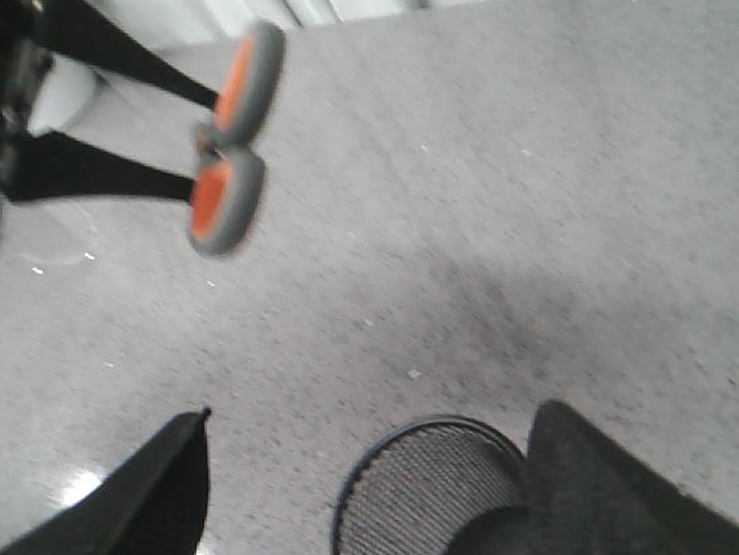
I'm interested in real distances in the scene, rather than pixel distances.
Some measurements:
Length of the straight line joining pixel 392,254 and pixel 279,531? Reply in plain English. The direct distance between pixel 392,254 and pixel 279,531 works out to 8.3 inches.
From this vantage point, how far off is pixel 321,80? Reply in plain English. Looking through the camera, pixel 321,80 is about 28.3 inches away.
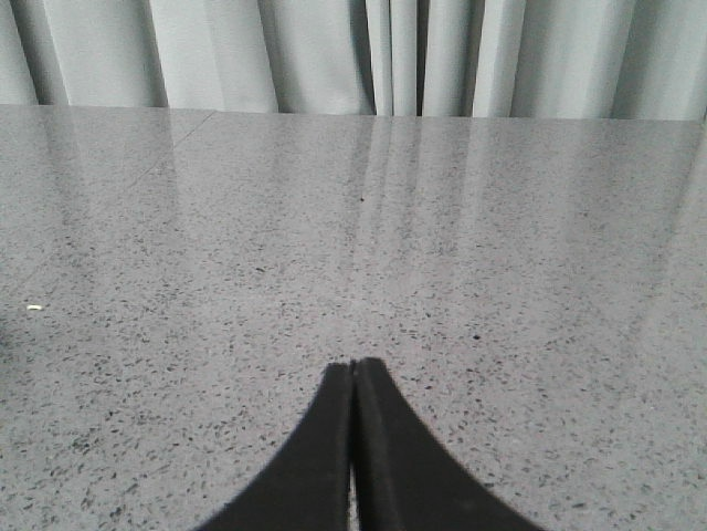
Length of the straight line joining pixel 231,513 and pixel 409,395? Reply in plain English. The direct distance between pixel 231,513 and pixel 409,395 works out to 6.5 inches.
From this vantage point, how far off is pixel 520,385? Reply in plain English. Looking through the camera, pixel 520,385 is about 9.1 inches away.
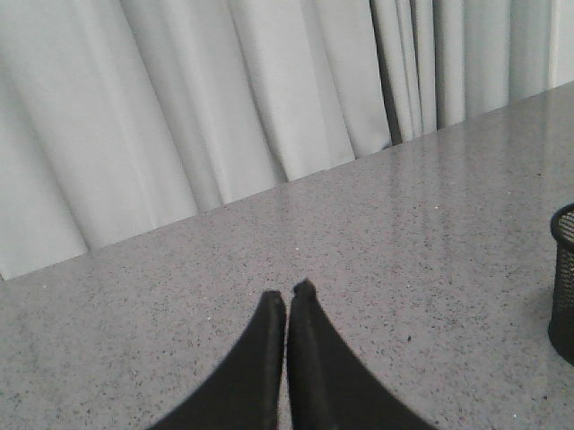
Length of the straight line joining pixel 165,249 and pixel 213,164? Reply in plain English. The direct distance between pixel 165,249 and pixel 213,164 works out to 5.7 inches.
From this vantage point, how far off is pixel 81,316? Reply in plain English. Looking through the camera, pixel 81,316 is about 18.6 inches away.
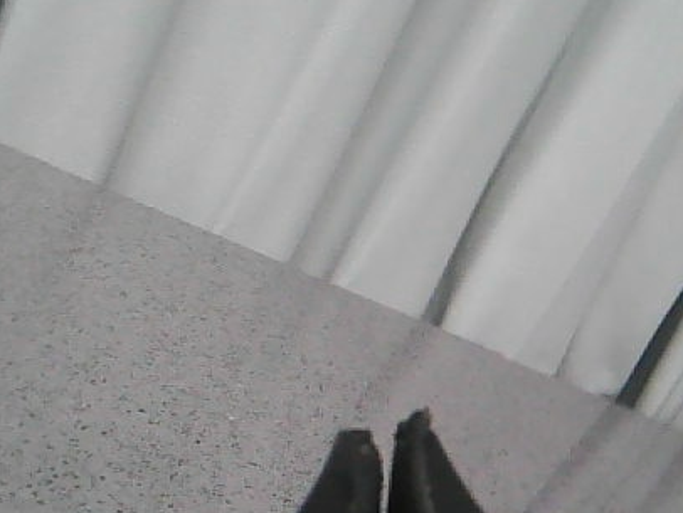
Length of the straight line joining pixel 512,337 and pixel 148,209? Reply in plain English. The direct distance between pixel 512,337 and pixel 148,209 works out to 13.2 inches.
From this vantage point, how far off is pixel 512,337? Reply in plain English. Looking through the camera, pixel 512,337 is about 29.4 inches away.
